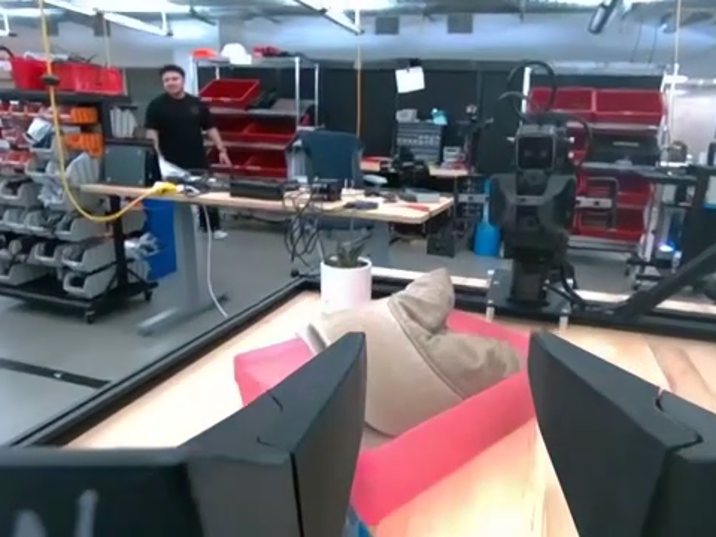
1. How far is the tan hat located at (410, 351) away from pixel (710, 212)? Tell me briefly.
398 cm
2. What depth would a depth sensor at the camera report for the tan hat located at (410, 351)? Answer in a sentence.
It's about 41 cm away.
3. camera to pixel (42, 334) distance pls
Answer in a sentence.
Its depth is about 290 cm.
